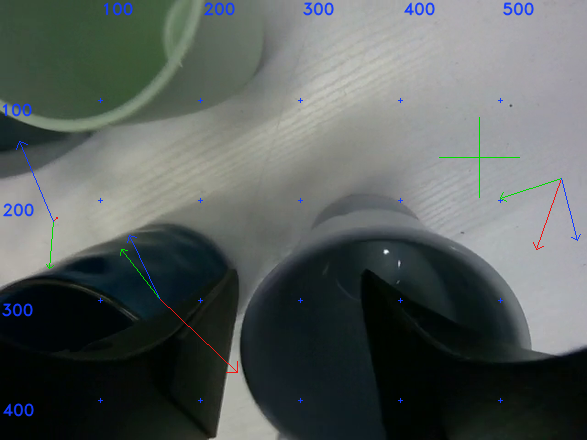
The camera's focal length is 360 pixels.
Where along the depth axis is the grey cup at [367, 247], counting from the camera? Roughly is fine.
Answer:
8 inches.
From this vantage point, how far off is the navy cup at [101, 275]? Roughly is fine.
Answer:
5 inches.
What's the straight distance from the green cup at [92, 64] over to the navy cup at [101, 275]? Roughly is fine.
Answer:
3 inches.
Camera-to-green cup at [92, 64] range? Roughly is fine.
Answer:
5 inches.
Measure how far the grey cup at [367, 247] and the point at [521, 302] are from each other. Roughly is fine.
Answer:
4 inches.
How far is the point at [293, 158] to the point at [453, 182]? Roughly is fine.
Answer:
3 inches.
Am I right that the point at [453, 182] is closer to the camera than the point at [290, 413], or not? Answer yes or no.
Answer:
No.
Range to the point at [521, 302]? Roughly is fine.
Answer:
8 inches.
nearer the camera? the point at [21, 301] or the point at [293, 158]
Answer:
The point at [21, 301].
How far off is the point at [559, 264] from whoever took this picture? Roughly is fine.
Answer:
8 inches.
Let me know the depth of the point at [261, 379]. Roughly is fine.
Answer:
5 inches.
